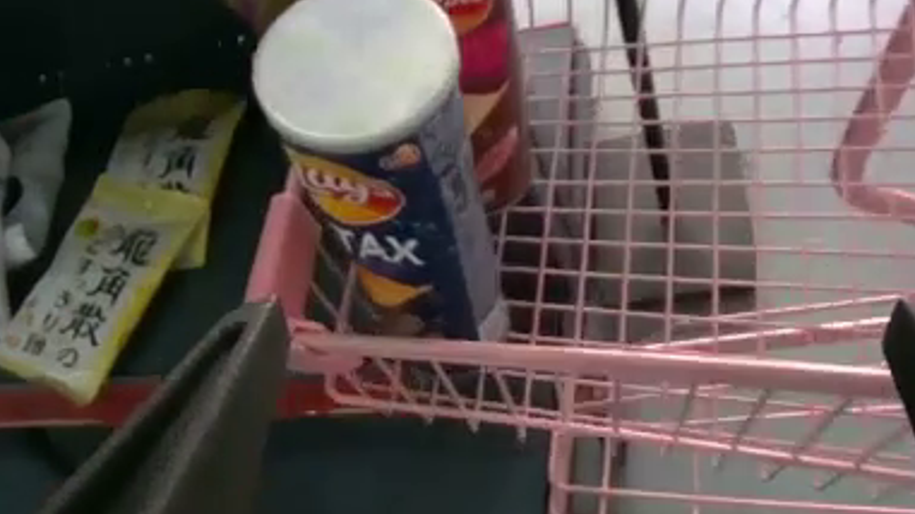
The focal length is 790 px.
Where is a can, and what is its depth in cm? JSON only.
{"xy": [359, 61], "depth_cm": 25.5}
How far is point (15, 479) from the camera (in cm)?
109.3
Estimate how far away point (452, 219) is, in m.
0.31
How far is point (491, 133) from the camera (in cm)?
41.2
